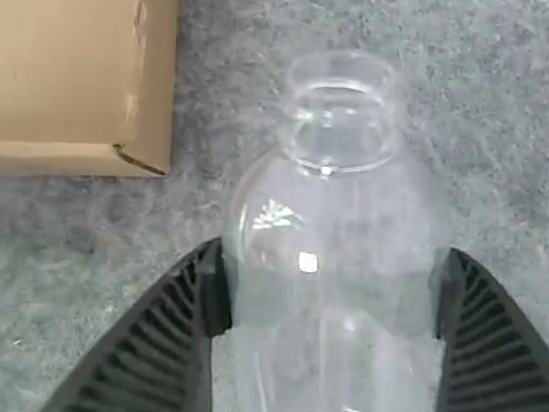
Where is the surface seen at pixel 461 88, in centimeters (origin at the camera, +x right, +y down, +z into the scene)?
(7.9, -4.9, 24.8)

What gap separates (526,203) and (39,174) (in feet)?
0.64

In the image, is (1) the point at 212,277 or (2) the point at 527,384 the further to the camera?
(1) the point at 212,277

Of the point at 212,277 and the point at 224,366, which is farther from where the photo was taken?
the point at 224,366

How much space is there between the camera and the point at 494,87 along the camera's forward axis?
24.7 cm

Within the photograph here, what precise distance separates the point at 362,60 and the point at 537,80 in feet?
0.24

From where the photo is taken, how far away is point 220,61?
10.34 inches

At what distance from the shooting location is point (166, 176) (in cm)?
25.8

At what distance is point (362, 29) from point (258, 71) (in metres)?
0.05

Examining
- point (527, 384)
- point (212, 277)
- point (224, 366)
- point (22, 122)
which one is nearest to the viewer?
point (527, 384)

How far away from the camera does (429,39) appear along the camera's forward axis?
254 millimetres

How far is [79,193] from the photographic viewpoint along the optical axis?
262mm

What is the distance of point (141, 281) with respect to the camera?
0.25 meters

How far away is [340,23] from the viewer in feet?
0.85

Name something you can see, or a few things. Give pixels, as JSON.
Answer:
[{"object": "clear bottle", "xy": [334, 180]}]

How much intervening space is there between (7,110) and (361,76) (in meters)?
0.15

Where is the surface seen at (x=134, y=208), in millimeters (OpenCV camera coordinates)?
(-56, 1, 258)

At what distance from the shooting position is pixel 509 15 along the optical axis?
0.25 meters
